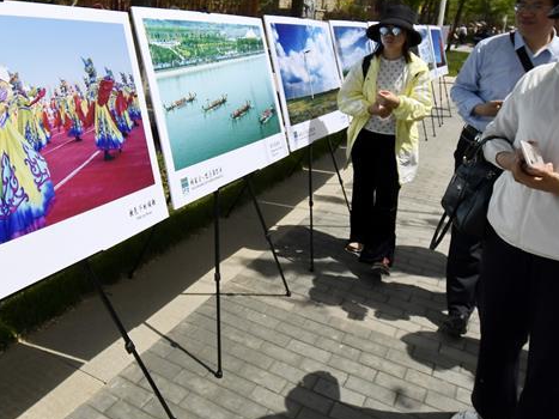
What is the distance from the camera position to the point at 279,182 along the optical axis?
23.1 ft

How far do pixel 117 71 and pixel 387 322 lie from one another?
248 centimetres

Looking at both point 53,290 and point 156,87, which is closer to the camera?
point 156,87

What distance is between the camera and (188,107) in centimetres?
315

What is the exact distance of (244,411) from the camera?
2892 mm

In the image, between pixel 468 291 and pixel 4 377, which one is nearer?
pixel 4 377

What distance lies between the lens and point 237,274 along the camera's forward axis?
4.45 metres

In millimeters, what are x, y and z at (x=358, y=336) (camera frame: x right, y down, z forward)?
(517, 839, 3689)

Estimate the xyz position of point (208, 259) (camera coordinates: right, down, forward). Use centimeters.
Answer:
(-62, 42, 465)

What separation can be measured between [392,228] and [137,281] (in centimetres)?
209

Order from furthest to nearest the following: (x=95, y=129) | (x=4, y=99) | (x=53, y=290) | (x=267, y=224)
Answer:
(x=267, y=224) > (x=53, y=290) > (x=95, y=129) > (x=4, y=99)

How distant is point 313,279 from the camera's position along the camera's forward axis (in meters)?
4.45

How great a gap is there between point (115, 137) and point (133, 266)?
1.76m

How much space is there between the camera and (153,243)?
460cm

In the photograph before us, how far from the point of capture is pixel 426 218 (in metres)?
6.09

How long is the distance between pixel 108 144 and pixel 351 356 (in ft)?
6.49

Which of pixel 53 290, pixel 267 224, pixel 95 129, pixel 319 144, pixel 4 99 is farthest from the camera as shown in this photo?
pixel 319 144

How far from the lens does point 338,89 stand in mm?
5887

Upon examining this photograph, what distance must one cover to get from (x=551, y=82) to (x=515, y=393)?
1.45 metres

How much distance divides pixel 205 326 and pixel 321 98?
2.69m

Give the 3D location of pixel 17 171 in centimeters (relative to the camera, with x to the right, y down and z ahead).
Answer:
(-105, -15, 210)

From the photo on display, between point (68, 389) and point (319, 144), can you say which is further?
point (319, 144)

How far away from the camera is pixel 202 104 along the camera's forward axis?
3290 mm
